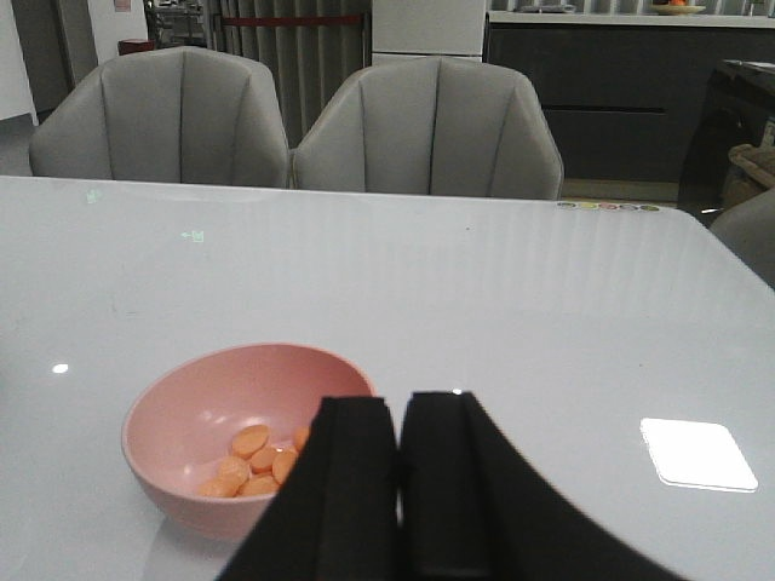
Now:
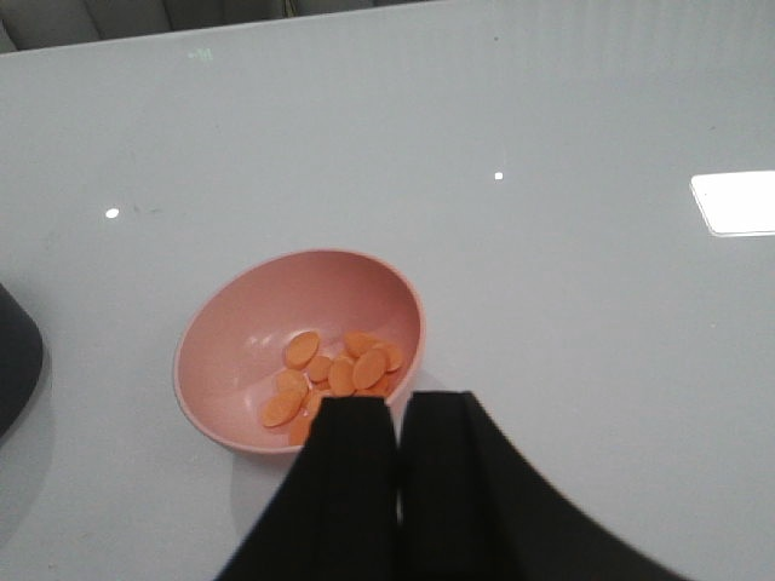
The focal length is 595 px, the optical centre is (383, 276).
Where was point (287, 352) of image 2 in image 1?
[234, 440]
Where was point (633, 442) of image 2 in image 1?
hidden
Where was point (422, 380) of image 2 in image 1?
hidden
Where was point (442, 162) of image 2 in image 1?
[408, 309]
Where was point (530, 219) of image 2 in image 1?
[483, 362]
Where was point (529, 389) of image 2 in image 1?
hidden
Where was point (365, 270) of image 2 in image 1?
[326, 369]
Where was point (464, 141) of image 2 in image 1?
[430, 296]
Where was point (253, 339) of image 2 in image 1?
[206, 417]
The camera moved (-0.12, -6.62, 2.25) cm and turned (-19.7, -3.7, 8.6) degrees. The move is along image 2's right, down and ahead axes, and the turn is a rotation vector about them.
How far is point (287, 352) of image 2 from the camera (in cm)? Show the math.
Match in image 1: (234, 440)
Lens distortion: small
Without the rotation = (234, 440) rotated by (19.7, 3.7, -8.6) degrees = (289, 248)
Disparity in y = 248 - 352 = -104 px
Pixels from centre = 248 - 276 = -28 px
Depth = (focal length · move down - pixels from centre · move ahead) / disparity = (595 · (-6.62) - (-28) · 2.25) / (-104) = (-3938.9 - (-63)) / (-104) = -3875.9 / (-104) = 37.3 cm
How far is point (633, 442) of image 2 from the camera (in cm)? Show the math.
Match in image 1: hidden, so can't triangulate
Estimated depth ≈ 30.7 cm
